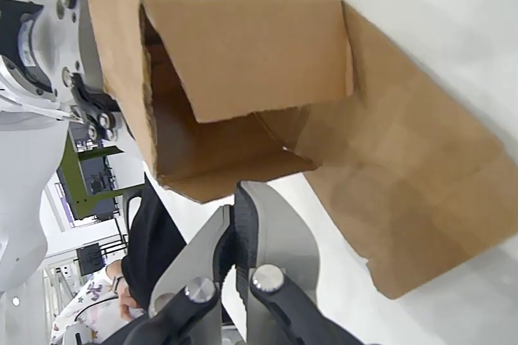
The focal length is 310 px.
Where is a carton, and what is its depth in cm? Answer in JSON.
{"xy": [235, 68], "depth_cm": 10.1}
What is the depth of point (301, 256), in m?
0.09
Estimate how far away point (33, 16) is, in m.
0.20
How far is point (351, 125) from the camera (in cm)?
13.2
